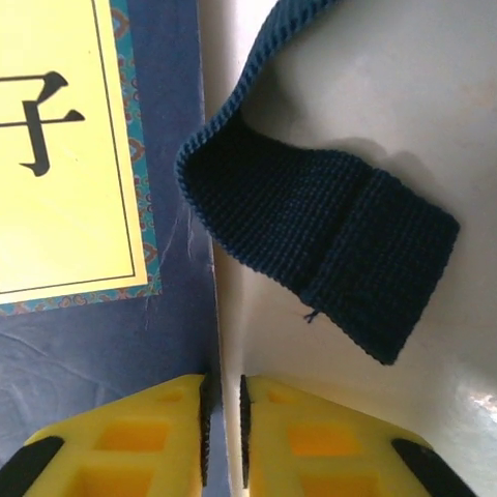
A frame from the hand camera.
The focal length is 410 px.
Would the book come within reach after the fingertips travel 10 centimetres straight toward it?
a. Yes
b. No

a

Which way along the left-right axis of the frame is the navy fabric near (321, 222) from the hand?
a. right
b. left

a

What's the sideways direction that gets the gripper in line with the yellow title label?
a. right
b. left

b

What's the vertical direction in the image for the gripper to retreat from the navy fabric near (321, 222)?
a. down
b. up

a

